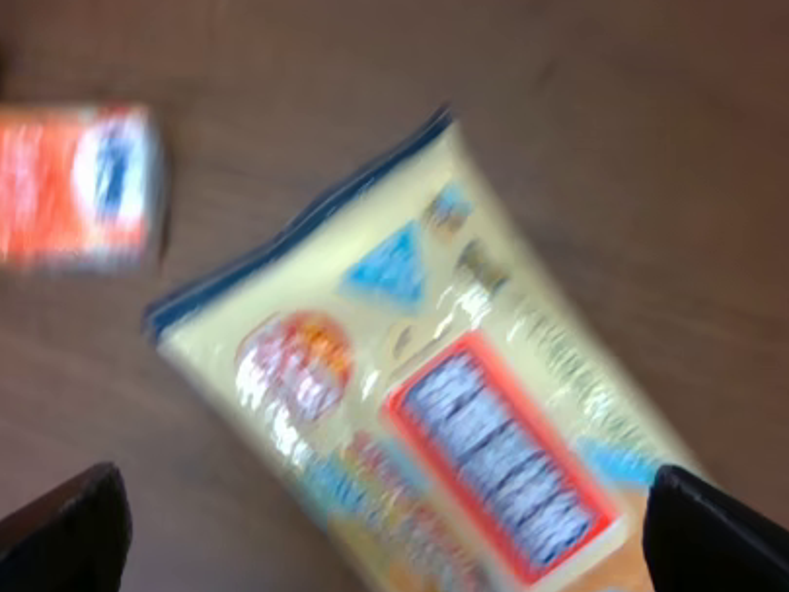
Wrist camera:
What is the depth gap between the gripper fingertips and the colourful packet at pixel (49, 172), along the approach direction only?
about 5.6 in
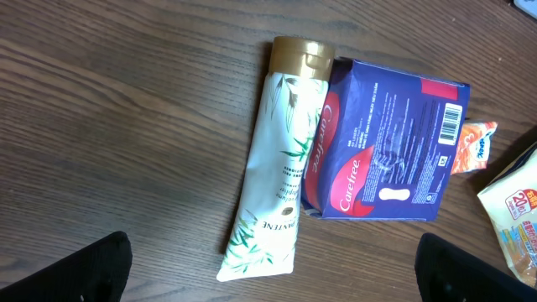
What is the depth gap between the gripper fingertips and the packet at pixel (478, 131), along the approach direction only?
about 6.8 in
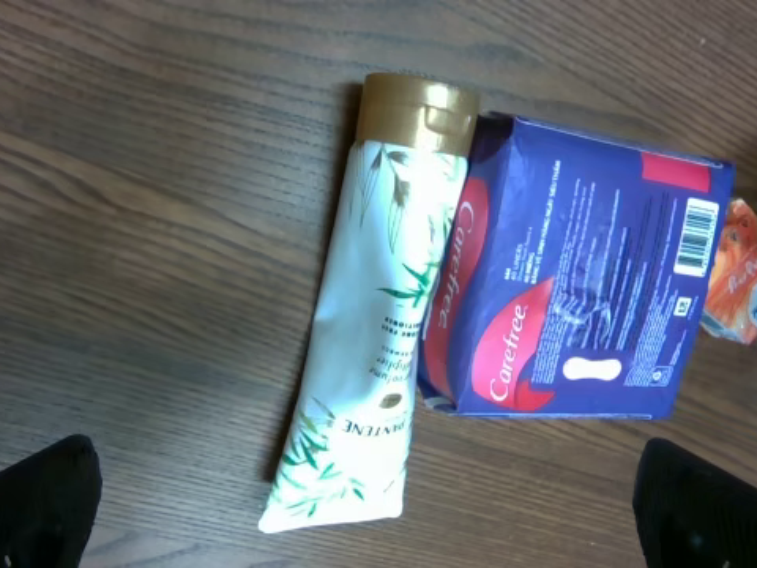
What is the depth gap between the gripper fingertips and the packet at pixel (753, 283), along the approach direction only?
about 6.5 in
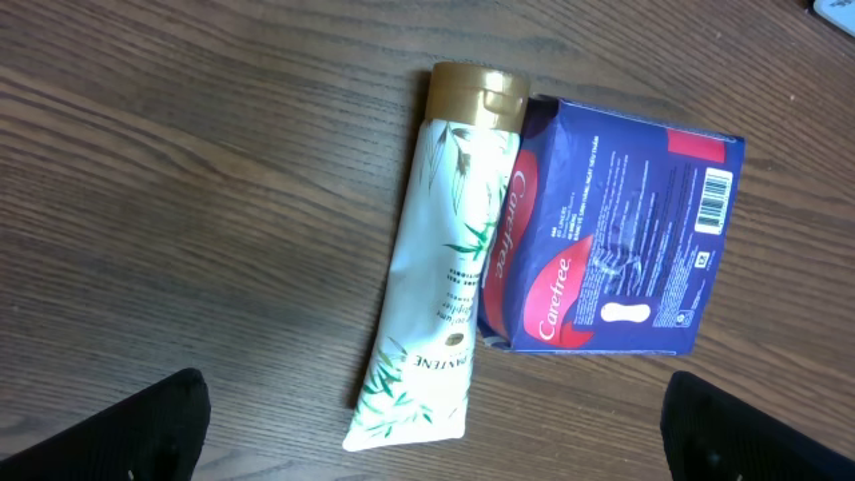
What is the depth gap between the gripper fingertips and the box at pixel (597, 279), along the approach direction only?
about 4.3 in
